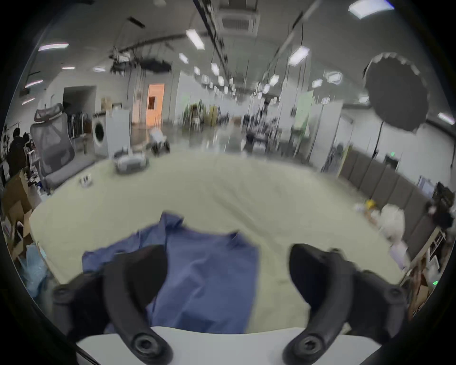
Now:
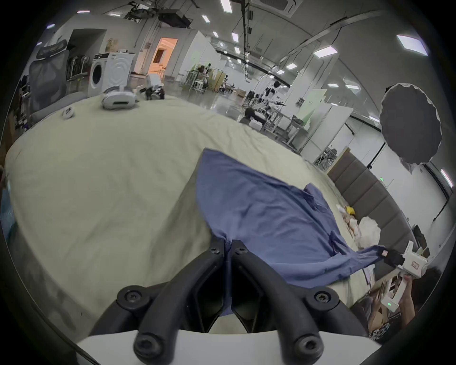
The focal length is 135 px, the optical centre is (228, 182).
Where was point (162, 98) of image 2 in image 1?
[168, 150]
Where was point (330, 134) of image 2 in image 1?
[331, 132]
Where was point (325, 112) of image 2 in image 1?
[319, 112]
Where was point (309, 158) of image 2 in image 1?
[319, 163]
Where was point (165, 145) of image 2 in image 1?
[186, 202]
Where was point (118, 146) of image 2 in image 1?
[146, 212]
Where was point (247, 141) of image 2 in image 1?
[256, 174]
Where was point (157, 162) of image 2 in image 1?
[184, 222]
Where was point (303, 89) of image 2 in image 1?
[292, 98]
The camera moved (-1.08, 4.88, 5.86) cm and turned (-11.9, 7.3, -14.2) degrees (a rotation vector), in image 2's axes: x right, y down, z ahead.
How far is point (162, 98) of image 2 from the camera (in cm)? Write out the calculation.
Match in image 1: (168, 150)
Lens distortion: too large to triangulate
Estimated depth ~ 74.5 cm
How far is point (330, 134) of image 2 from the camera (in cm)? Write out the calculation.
Match in image 1: (331, 132)
Lens distortion: too large to triangulate
Estimated depth ~ 221.9 cm
